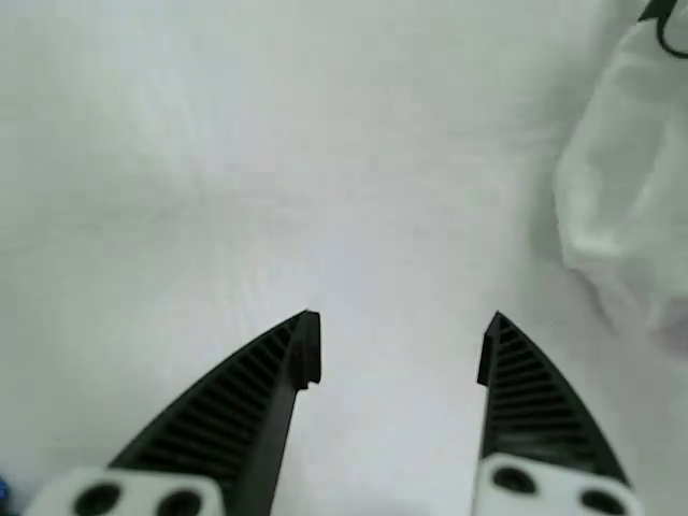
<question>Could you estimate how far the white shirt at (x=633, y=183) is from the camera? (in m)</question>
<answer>0.208</answer>
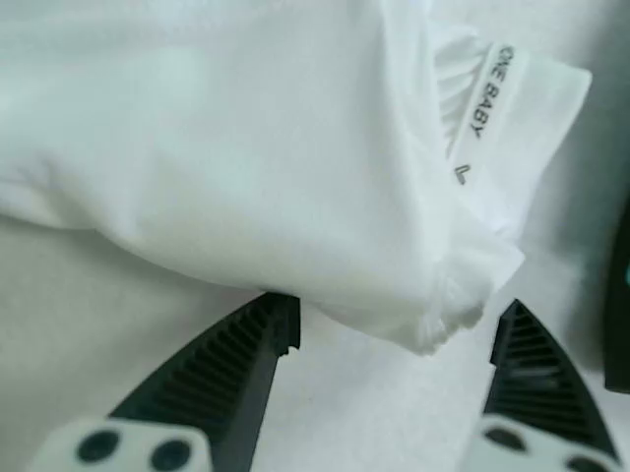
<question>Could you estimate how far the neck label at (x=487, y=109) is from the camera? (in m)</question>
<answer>0.141</answer>
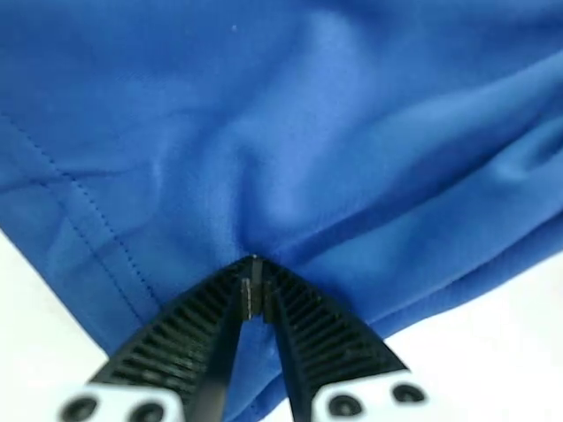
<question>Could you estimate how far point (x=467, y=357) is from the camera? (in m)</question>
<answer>0.130</answer>
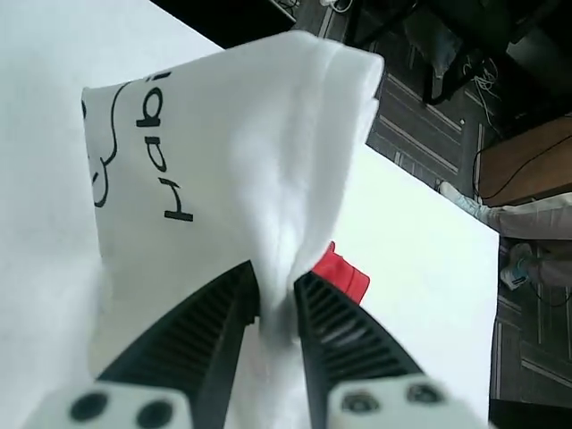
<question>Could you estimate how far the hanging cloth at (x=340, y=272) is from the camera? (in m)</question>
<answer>0.349</answer>
